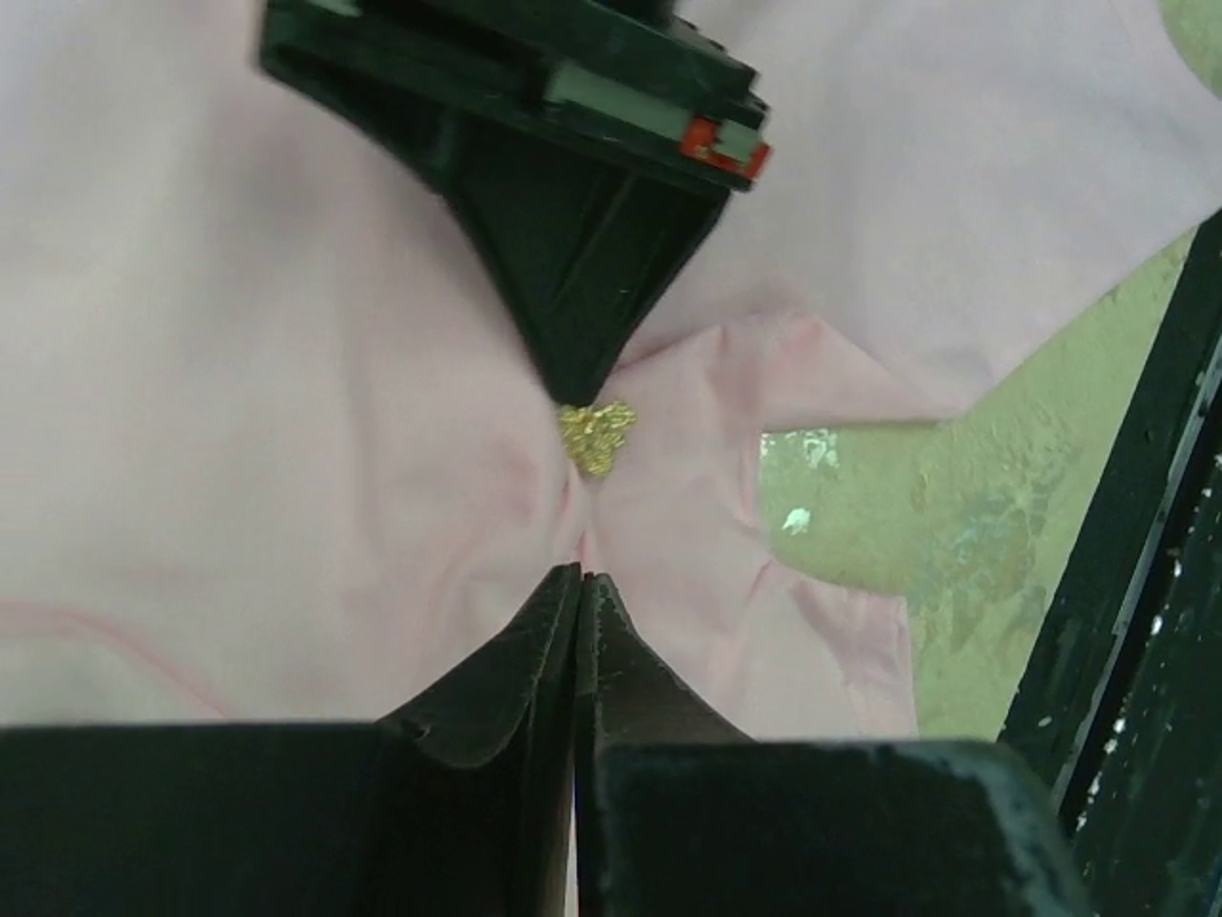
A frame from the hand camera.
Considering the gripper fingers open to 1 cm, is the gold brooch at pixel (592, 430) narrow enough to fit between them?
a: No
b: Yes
a

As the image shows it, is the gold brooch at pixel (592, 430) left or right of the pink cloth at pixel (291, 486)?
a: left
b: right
b

